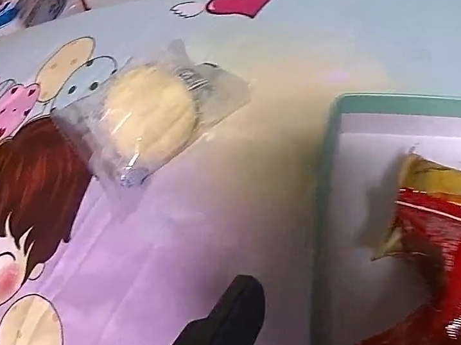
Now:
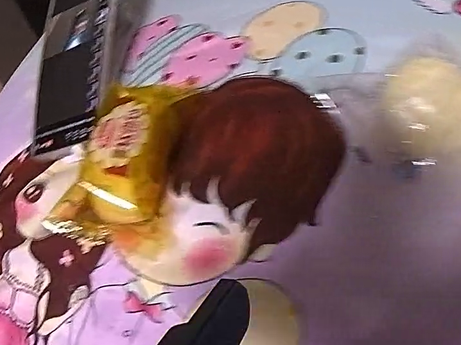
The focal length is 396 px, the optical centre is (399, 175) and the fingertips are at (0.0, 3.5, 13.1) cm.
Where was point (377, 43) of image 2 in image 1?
[127, 62]
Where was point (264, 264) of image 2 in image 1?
[38, 281]
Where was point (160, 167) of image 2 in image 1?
out of view
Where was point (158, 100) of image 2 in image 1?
out of view
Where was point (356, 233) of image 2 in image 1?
[96, 243]
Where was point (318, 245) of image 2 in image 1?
[70, 258]
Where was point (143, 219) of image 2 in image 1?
out of view
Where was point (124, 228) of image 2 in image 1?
out of view
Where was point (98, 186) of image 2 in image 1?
out of view
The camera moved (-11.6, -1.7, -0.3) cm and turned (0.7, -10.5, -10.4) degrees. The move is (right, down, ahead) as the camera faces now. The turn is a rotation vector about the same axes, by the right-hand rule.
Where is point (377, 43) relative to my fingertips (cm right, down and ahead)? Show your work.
Match in image 1: (127, 62)
Lens distortion: too large to triangulate
Depth ≈ 25.9 cm
Right of the camera ≈ -1.5 cm
Down from the camera ≈ -9.0 cm
Offset = (right, down, depth) - fingertips = (-1.5, -9.0, 25.9) - (0.0, 3.5, 13.1) = (-1.5, -12.5, 12.8) cm
Between the fingers? no
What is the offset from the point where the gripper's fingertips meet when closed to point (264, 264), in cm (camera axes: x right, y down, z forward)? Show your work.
Match in image 1: (38, 281)
Lens distortion: too large to triangulate
Depth ≈ 18.5 cm
Right of the camera ≈ -6.7 cm
Down from the camera ≈ 4.4 cm
Offset = (right, down, depth) - fingertips = (-6.7, 4.4, 18.5) - (0.0, 3.5, 13.1) = (-6.7, 0.9, 5.4) cm
Between the fingers? no
